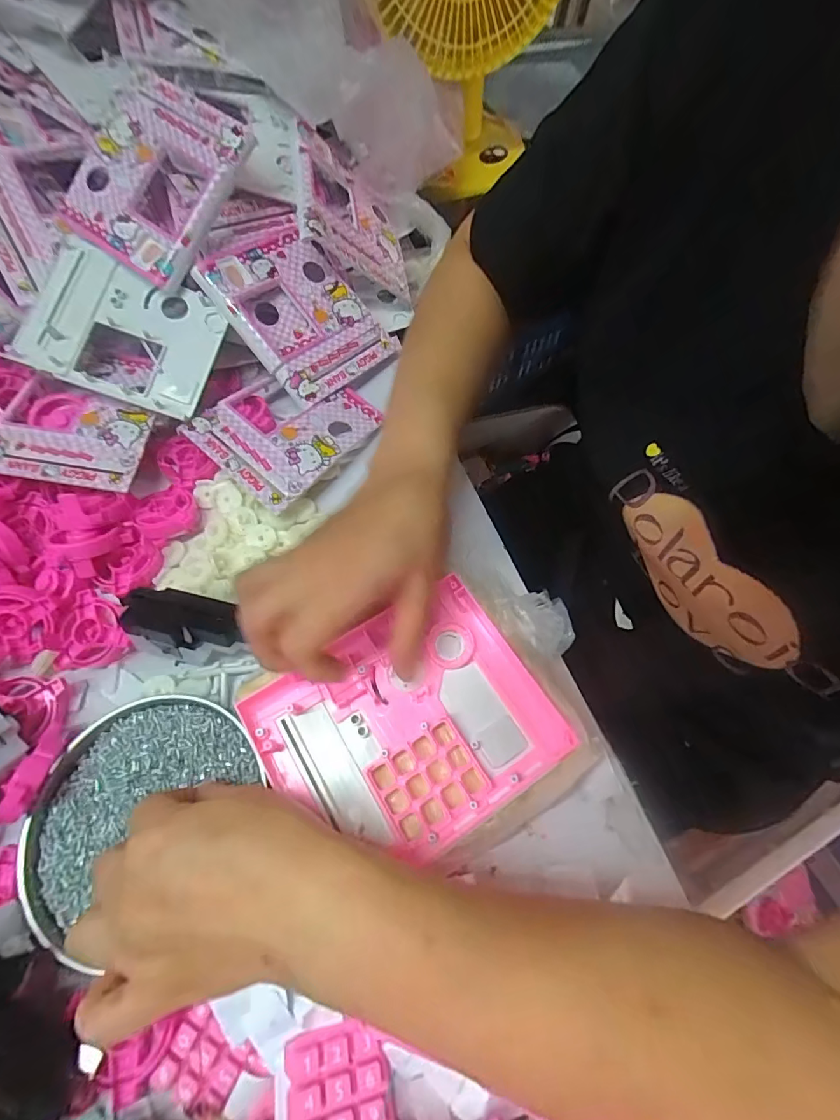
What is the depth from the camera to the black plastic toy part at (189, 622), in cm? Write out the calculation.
Edges: (120, 615), (239, 626)
Real span parallel to the image plane ≈ 8.3 cm
Span in pixels = √((239 - 120)² + (626 - 615)²) = 120 px
Focal length ≈ 460 px
Distance from the camera = focal length × real span / span in pixels = 460 × 8.3 / 120 = 31.8 cm
